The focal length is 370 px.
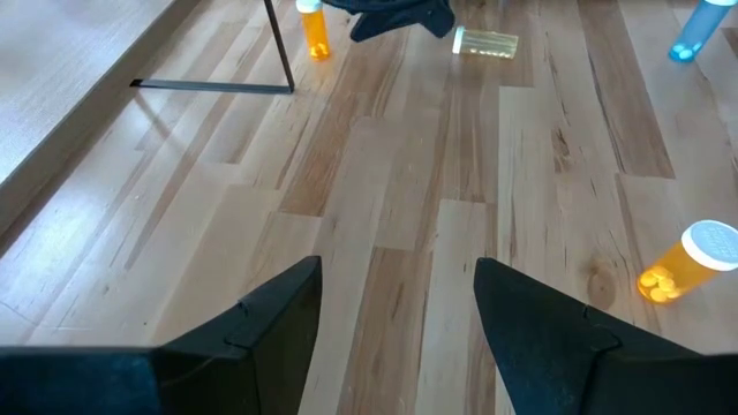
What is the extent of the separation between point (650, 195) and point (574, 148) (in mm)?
66

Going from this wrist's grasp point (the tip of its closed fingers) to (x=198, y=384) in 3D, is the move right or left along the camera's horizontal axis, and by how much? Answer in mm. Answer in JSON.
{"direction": "left", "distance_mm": 29}

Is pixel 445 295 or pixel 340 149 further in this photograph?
pixel 340 149

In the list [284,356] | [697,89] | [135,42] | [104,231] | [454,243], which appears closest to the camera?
[284,356]

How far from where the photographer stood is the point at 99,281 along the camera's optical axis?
0.276 metres

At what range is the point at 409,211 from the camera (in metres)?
0.289

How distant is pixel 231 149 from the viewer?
1.128 ft

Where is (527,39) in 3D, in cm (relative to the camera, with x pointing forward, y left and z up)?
(40.1, -16.9, 18.5)

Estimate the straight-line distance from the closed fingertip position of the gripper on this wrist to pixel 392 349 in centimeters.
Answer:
14.0

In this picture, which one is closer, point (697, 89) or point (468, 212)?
point (468, 212)

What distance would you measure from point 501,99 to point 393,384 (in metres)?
0.268

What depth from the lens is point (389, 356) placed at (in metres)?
0.230

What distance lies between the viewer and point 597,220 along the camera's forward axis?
0.885ft

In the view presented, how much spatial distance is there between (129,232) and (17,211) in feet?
0.553

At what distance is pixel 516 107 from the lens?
1.126 ft

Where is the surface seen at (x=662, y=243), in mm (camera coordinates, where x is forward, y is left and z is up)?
(255, -201, -23)

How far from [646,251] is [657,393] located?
253 millimetres

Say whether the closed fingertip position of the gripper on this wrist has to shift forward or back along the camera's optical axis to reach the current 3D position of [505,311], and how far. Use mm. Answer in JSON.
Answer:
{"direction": "back", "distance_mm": 22}

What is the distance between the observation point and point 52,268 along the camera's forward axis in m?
0.286

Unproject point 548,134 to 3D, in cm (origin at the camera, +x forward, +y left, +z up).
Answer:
(32.1, -15.3, 6.6)

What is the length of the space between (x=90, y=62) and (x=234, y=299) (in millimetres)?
161

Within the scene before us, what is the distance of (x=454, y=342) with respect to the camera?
231 millimetres

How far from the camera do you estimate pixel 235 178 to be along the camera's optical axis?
0.324 meters

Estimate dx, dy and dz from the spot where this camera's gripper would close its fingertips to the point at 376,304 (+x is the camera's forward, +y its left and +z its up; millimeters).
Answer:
(140, 7, -44)

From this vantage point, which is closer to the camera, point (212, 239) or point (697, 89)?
point (212, 239)

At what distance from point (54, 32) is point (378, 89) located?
0.251 meters

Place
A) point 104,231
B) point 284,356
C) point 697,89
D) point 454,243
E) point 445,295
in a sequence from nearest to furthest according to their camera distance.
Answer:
point 284,356, point 445,295, point 454,243, point 104,231, point 697,89
